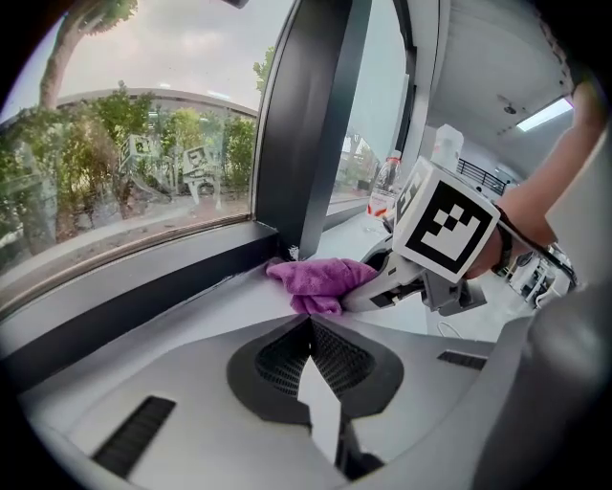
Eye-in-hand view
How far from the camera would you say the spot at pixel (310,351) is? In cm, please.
9.7 centimetres

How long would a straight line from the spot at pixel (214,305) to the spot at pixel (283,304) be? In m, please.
0.087 metres

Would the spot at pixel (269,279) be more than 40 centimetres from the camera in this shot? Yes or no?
No

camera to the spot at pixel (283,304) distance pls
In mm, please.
180 millimetres

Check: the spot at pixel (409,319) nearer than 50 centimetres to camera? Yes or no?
Yes

